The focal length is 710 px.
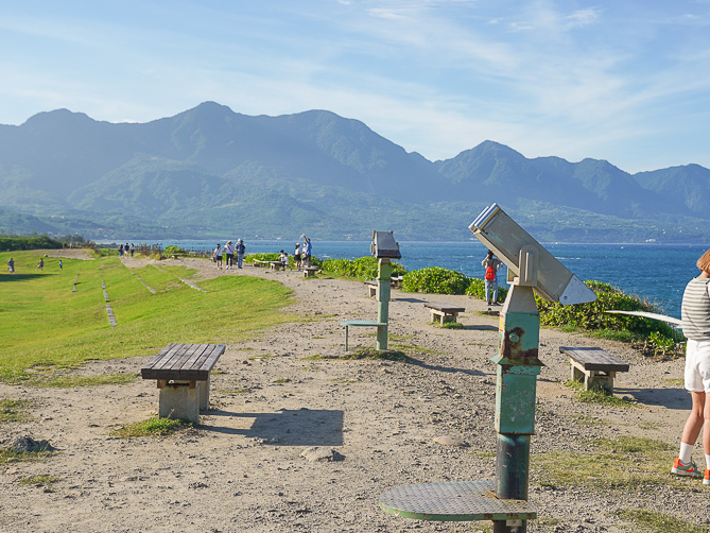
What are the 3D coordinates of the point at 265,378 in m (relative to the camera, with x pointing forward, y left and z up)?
(10.68, 1.31, -1.66)

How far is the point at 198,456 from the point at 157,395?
3016 mm

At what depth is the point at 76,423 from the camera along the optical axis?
27.2 feet

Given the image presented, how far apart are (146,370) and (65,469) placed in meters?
1.56

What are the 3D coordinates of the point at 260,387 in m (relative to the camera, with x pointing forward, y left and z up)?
(10.11, 1.31, -1.69)

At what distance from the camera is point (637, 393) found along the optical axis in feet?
33.1

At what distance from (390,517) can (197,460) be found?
2.33 metres

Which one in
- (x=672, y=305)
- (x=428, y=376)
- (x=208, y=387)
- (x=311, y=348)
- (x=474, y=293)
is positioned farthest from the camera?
(x=672, y=305)

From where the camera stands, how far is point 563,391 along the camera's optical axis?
10.1 metres

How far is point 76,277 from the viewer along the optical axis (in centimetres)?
5039

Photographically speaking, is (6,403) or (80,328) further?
(80,328)

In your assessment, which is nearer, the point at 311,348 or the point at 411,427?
the point at 411,427

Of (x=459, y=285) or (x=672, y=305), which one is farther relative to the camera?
(x=672, y=305)

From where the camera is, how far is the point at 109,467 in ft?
21.7

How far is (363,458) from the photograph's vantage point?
22.2 ft

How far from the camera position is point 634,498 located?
553 centimetres

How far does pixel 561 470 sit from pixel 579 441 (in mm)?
1369

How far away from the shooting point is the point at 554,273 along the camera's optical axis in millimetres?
3683

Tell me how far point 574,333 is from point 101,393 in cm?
1007

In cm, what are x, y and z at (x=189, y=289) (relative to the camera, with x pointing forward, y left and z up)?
(3073, 698, -96)

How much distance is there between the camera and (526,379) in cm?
376

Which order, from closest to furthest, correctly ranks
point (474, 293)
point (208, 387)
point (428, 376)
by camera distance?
1. point (208, 387)
2. point (428, 376)
3. point (474, 293)

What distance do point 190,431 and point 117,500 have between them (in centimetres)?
209
